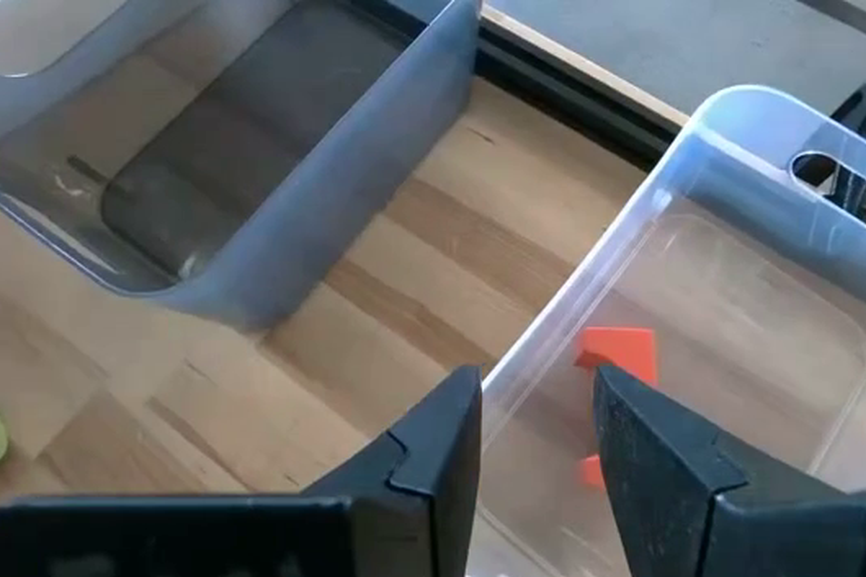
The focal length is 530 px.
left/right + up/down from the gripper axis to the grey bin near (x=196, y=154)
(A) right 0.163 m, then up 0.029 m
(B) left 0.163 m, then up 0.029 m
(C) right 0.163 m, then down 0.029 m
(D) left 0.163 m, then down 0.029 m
B

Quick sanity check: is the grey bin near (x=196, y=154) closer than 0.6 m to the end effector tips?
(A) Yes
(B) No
A

